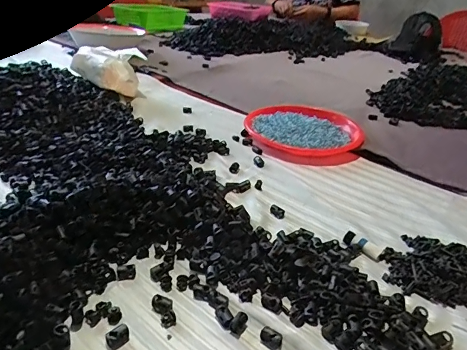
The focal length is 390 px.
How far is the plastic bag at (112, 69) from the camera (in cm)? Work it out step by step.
Edge pixels: (71, 59), (146, 59)
Physical size: about 16.8 cm
Apparent size = 146 - 71 = 75 px
Distance from the camera = focal length * physical size / apparent size = 390 * 16.8 / 75 = 87.4 cm
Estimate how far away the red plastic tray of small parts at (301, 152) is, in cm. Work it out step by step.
Edge pixels: (243, 122), (364, 142)
Physical size: about 24.3 cm
Apparent size = sqrt((364 - 243)^2 + (142 - 122)^2) = 123 px
Distance from the camera = focal length * physical size / apparent size = 390 * 24.3 / 123 = 77.0 cm
